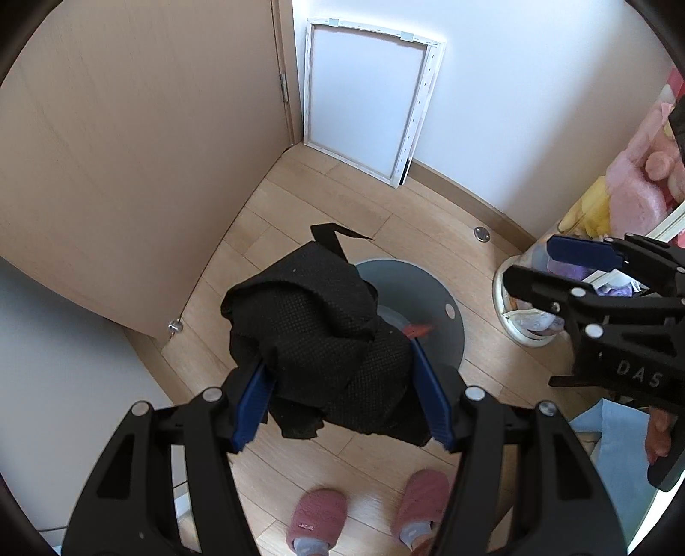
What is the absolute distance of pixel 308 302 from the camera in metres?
0.101

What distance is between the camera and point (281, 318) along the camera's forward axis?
0.319 feet

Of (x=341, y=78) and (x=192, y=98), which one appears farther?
(x=341, y=78)

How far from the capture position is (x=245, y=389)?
7.6 centimetres

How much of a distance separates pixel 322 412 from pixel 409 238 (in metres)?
0.661

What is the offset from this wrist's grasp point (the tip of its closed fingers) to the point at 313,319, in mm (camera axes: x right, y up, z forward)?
(-11, 19, -31)

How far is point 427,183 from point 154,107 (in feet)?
2.524

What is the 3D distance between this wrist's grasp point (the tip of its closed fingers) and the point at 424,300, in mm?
324

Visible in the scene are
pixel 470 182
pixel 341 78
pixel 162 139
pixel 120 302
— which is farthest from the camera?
pixel 470 182

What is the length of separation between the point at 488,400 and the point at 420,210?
749mm

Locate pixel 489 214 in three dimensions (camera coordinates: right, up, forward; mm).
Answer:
(452, 196, 708)

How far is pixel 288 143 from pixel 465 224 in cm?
65.5

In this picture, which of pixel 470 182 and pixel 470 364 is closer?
pixel 470 364

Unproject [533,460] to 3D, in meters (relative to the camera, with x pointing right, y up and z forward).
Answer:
(0.053, -0.051, 0.045)

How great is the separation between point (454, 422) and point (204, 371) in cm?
64.7

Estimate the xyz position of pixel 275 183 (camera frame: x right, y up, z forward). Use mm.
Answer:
(-219, 301, 778)

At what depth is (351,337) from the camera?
99 millimetres

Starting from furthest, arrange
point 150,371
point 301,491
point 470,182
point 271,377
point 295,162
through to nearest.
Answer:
point 295,162 > point 470,182 > point 150,371 > point 301,491 > point 271,377

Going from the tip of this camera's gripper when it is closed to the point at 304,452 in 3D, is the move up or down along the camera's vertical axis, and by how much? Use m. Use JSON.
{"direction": "down", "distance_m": 0.359}

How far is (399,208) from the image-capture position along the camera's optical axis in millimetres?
750

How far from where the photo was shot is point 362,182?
0.787 meters

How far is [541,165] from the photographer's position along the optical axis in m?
0.476

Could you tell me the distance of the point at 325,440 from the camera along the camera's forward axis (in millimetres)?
504

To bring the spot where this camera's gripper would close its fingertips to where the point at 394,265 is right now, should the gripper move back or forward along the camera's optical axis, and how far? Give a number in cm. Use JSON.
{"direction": "forward", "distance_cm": 25.0}

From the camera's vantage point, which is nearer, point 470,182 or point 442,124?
point 442,124

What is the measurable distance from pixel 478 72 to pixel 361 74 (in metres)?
0.305

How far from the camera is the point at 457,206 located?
764mm
